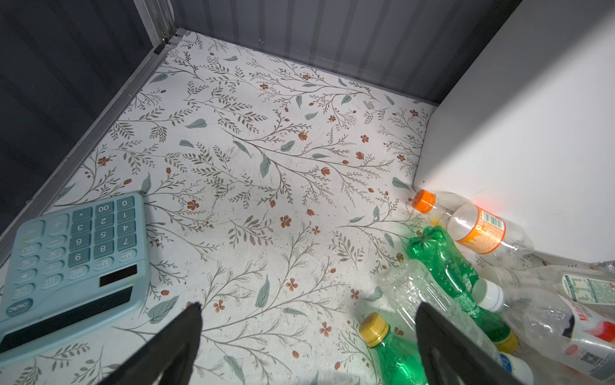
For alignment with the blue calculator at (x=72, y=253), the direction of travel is left.
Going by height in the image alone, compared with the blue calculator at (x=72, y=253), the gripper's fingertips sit lower.
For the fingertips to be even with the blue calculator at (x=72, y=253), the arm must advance 11.8 centimeters.
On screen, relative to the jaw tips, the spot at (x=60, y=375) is lower.
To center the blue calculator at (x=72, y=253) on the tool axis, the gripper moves 24.6 centimeters to the left and 6.8 centimeters down.
